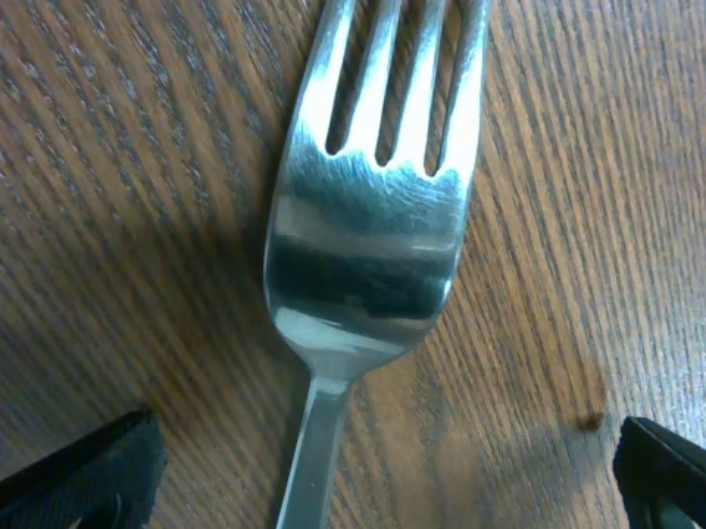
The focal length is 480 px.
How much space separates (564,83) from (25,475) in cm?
9.7

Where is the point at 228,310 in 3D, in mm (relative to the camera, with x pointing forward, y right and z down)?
(88, -22, 8)

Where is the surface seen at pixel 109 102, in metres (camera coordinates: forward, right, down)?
(0.075, -0.037, -0.025)

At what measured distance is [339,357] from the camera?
7.8 cm

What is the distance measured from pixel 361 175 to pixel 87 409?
73 millimetres

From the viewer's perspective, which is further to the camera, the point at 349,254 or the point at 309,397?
the point at 309,397

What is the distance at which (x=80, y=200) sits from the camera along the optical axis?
0.081 meters

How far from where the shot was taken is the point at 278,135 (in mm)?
76

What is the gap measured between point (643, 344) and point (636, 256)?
0.019 meters

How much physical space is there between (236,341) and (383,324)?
3.2 cm

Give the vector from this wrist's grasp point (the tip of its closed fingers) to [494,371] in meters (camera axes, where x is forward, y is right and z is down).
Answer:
(-0.003, 0.022, -0.014)

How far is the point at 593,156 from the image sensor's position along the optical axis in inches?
2.97

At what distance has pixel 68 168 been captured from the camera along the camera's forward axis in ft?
0.259

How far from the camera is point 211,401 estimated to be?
0.315ft

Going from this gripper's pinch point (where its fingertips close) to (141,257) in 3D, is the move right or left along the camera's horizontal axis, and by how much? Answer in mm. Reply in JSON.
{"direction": "left", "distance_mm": 43}

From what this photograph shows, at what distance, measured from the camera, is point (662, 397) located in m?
0.094

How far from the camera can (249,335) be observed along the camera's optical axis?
0.090 m

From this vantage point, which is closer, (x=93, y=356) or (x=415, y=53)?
(x=415, y=53)

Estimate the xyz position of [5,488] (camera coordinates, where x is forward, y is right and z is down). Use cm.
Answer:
(6.7, -4.6, 3.0)

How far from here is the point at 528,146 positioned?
0.075 m

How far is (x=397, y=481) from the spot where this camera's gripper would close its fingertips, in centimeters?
1.6

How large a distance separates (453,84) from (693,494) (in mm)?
72

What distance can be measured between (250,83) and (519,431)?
0.084 meters
